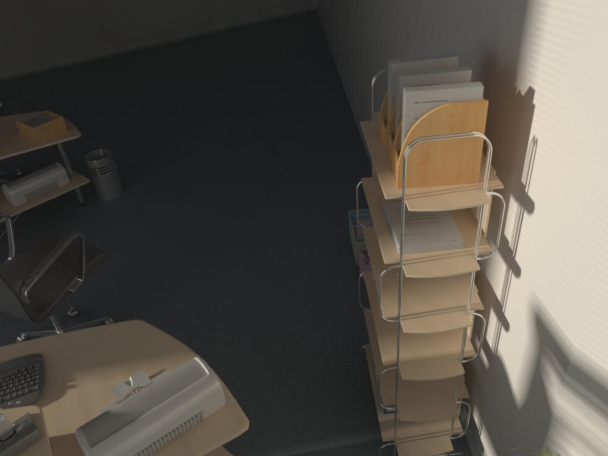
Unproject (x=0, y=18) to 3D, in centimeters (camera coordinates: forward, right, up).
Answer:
(698, -403, 277)

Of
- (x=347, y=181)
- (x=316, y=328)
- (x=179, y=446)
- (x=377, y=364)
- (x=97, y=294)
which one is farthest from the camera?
(x=347, y=181)

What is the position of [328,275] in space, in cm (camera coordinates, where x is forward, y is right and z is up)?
(340, 16, -31)

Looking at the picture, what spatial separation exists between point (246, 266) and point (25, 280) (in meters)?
1.32

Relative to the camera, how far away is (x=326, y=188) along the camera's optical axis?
428 centimetres

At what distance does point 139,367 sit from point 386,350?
93 cm

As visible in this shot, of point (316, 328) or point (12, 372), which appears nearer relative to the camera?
point (12, 372)

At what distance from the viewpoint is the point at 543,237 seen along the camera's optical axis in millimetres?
1493

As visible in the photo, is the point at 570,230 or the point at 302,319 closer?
the point at 570,230

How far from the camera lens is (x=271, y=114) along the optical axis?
5596 millimetres

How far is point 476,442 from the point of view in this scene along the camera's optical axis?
7.70 ft

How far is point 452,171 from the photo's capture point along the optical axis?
5.12 ft

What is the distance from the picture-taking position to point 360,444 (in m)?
2.42

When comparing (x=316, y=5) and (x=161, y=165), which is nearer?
(x=161, y=165)

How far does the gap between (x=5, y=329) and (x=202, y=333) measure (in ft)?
4.09

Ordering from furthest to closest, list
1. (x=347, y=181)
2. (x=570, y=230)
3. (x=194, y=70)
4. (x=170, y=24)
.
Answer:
(x=170, y=24)
(x=194, y=70)
(x=347, y=181)
(x=570, y=230)

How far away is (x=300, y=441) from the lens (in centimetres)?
245

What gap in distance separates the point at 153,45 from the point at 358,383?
7009mm

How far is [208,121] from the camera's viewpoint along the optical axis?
559cm

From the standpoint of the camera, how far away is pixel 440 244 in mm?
1713

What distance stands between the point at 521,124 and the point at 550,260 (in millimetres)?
412

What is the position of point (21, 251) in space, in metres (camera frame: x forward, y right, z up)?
(2.95, -1.58, -0.13)

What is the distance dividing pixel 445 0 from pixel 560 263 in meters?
1.28
